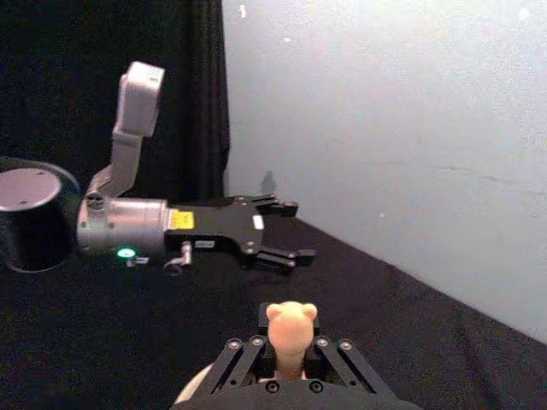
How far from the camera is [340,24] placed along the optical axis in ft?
1.892

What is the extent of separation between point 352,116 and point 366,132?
42mm

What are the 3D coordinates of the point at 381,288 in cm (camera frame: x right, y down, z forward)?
(16.1, 12.1, 49.0)

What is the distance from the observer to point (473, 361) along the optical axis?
1.173 ft

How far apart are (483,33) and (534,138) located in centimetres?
14.1

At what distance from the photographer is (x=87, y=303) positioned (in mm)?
421

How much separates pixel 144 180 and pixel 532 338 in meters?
0.885

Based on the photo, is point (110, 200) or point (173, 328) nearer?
point (110, 200)

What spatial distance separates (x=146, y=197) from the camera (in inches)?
37.46

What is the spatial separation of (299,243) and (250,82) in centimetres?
44.0

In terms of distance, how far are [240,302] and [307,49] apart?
49.3cm

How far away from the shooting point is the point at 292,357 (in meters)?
0.130

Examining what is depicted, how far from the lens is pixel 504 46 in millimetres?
386

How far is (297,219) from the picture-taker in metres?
0.747

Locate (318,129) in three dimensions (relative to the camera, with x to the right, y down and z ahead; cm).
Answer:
(9.2, -14.9, 66.2)

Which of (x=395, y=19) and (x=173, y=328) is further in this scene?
(x=395, y=19)

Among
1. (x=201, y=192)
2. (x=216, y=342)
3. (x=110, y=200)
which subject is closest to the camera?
(x=110, y=200)

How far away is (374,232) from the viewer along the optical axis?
1.917 ft

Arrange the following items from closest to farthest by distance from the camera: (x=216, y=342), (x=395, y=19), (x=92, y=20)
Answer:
(x=216, y=342) < (x=395, y=19) < (x=92, y=20)

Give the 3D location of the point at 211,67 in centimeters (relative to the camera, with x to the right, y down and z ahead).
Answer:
(-16.1, -37.1, 90.0)

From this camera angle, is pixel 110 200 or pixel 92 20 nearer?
pixel 110 200

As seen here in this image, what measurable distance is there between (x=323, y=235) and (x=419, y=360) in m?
0.333

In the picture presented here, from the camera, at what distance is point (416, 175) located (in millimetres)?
504
